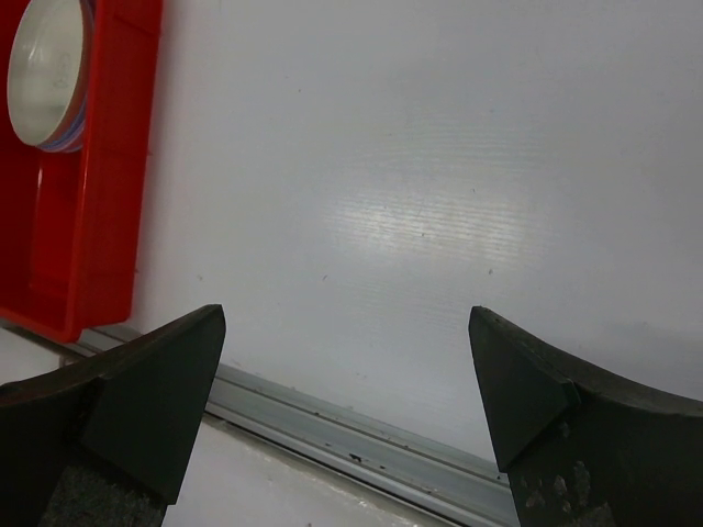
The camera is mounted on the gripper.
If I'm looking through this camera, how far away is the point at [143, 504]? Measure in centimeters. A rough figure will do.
10 cm
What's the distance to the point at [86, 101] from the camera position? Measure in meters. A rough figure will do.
0.48 m
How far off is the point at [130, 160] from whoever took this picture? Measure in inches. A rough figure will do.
19 in
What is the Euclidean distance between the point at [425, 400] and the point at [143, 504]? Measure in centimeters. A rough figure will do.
26 cm
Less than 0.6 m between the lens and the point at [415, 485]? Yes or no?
yes
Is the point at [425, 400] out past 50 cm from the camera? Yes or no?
no
